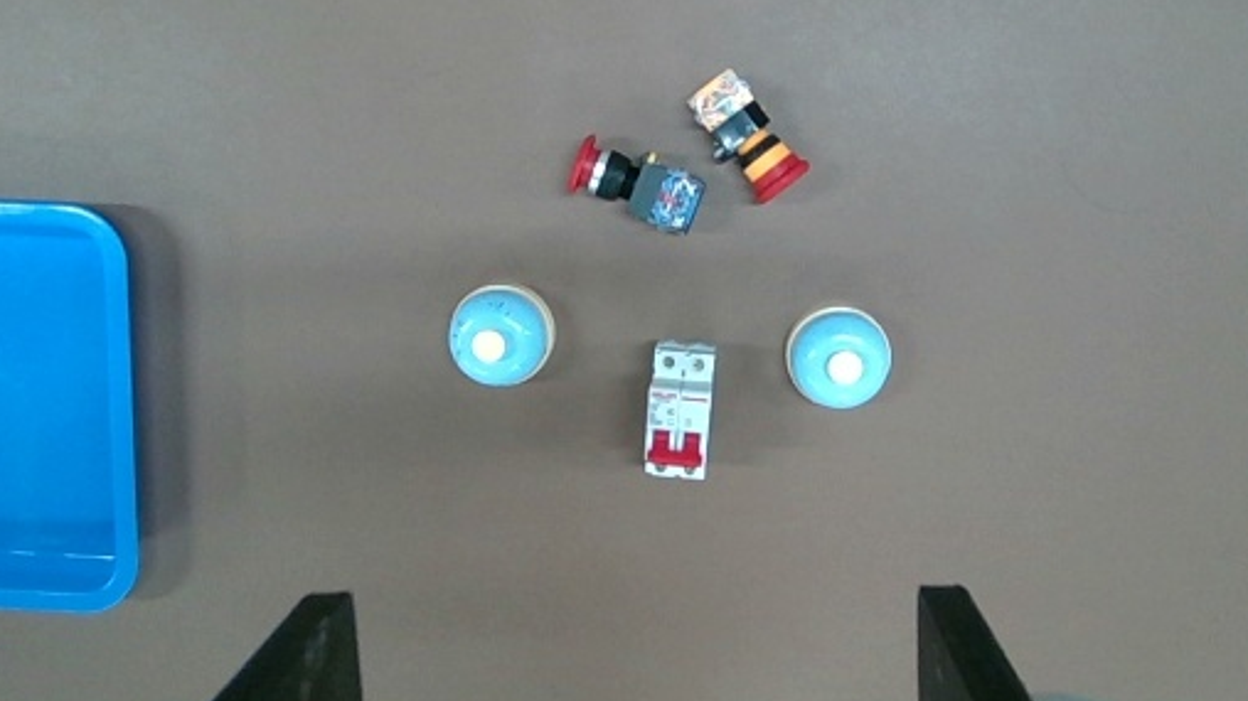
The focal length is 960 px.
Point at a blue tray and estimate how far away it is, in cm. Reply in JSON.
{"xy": [18, 303], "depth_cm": 60.8}
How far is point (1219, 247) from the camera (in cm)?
57.9
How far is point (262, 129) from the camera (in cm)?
59.3
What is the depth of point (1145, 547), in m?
0.60
